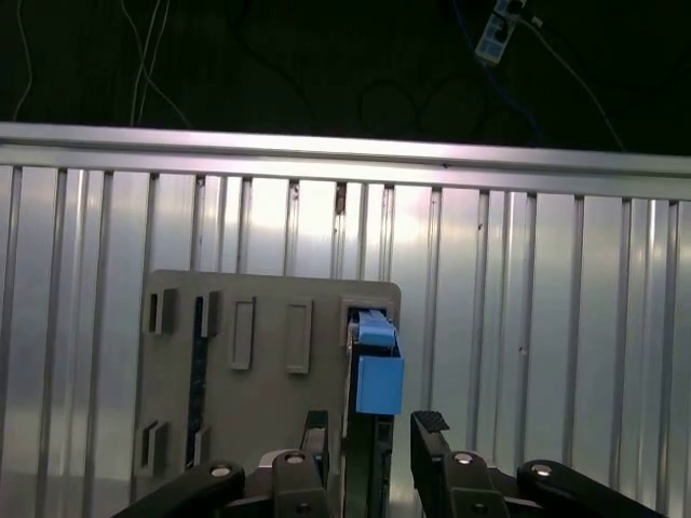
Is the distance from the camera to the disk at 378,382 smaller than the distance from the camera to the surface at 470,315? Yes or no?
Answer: yes
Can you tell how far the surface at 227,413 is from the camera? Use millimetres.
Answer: 348 mm
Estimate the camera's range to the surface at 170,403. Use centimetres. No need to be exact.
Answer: 35 cm
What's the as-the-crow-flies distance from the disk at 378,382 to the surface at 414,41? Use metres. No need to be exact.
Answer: 1.22 m
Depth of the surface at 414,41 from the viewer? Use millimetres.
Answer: 1192 mm
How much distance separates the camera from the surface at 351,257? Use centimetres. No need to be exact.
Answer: 36 cm
